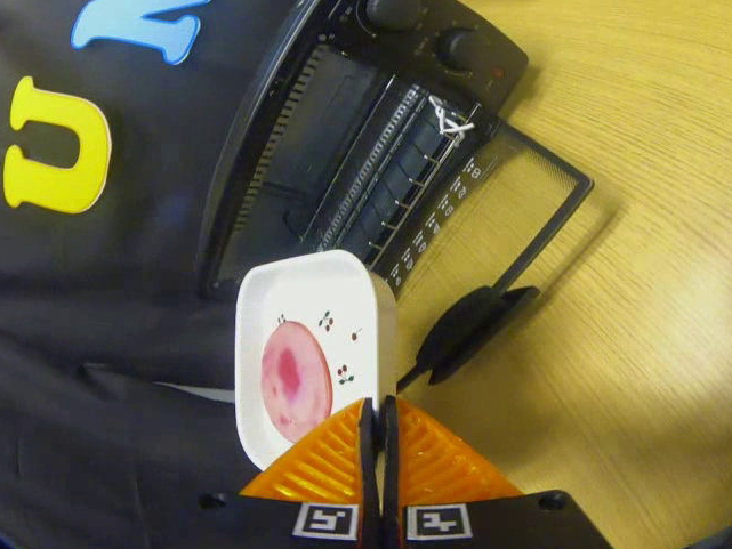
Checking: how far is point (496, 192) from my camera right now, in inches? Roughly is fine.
11
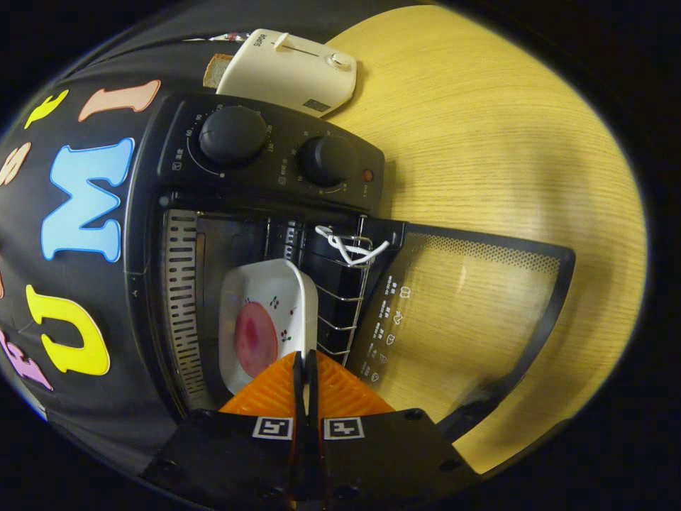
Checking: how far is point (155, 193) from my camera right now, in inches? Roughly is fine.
3
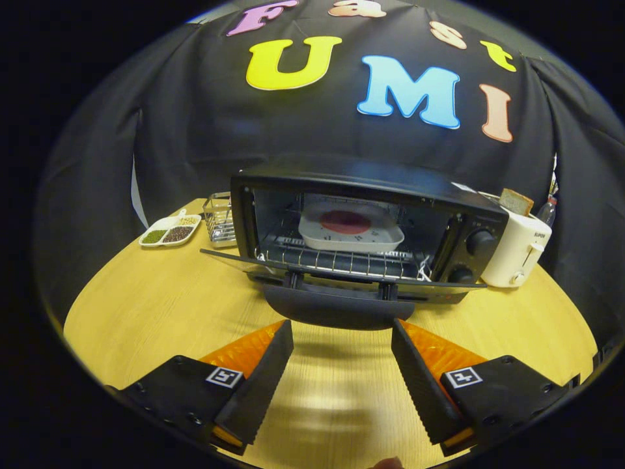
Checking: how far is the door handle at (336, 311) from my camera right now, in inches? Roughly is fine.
6
